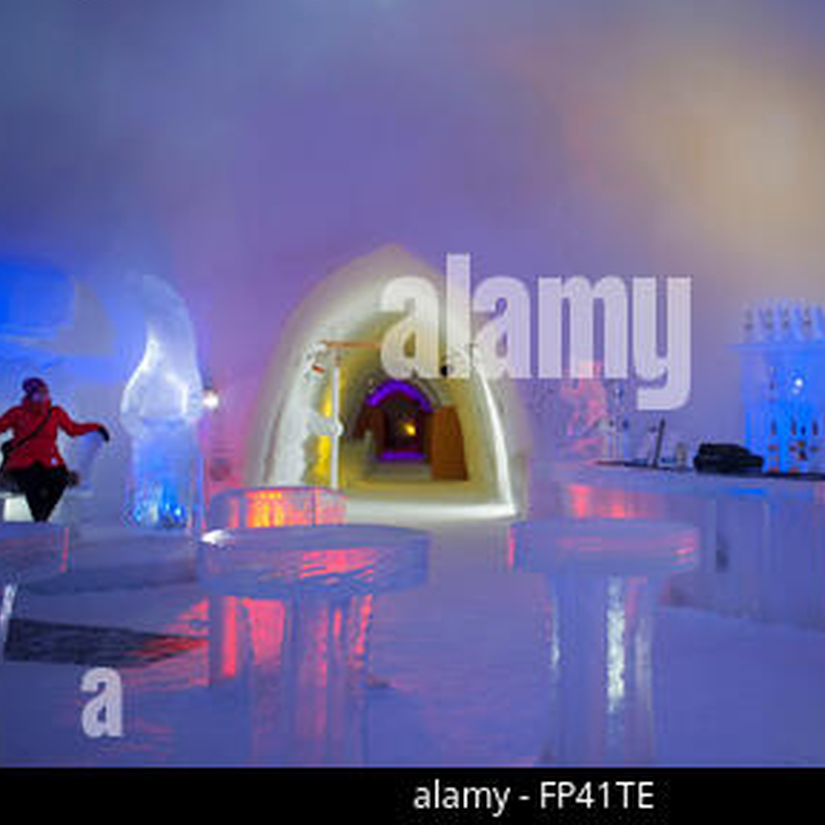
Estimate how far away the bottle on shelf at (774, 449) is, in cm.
528.1
